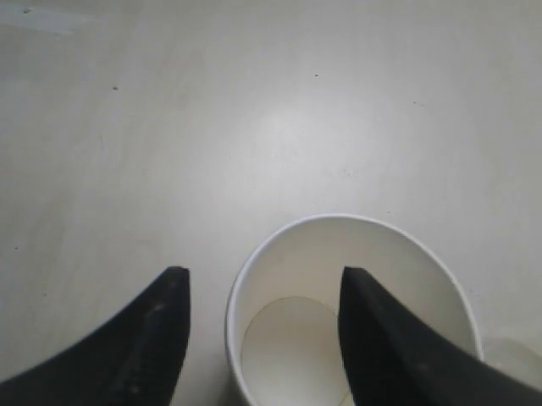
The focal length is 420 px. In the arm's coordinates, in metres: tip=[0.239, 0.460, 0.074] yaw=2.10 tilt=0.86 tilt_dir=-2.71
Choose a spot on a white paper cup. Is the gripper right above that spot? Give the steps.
White paper cup: at (296, 338)
Spot straight below the gripper: (243, 339)
Error right in the image: about 0.025 m
Error up in the image: about 0.001 m
Image right, in the arm's axes = (cos(yaw), sin(yaw)) = (cos(2.10), sin(2.10)) = (-0.505, 0.863)
Image up, in the arm's axes = (-sin(yaw), cos(yaw)) = (-0.863, -0.505)
Move = error right * image right + error up * image up = 0.025 * (-0.505, 0.863) + 0.001 * (-0.863, -0.505) = (-0.013, 0.021) m
Target = tip + move = (0.239, 0.460) + (-0.013, 0.021) = (0.226, 0.481) m
Distance to move = sqrt((-0.013)^2 + 0.021^2) = 0.025 m
Lined up (within 0.02 m)? 0.025 >= 0.02, so no
